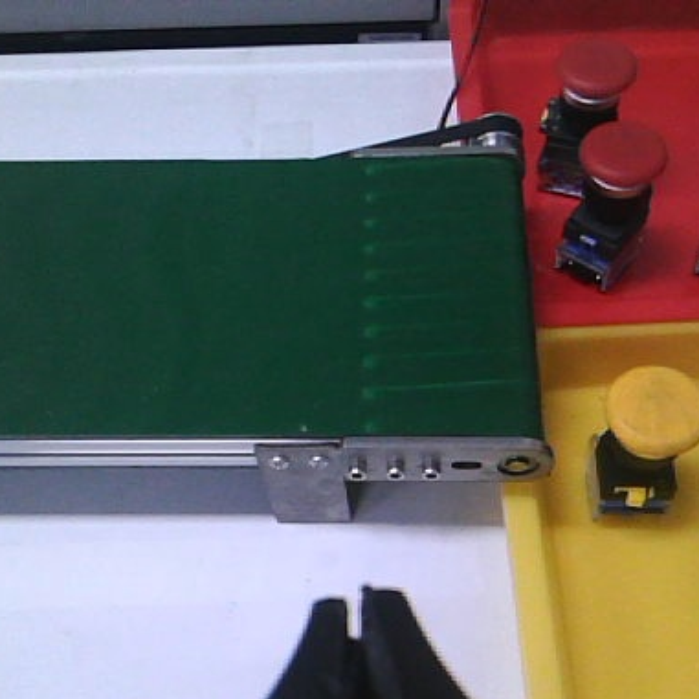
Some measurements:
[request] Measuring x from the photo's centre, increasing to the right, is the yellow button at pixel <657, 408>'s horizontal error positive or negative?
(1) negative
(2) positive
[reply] (2)
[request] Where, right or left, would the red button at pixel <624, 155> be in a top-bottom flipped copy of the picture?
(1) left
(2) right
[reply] (2)
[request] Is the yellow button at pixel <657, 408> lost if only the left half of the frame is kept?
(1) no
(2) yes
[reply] (2)
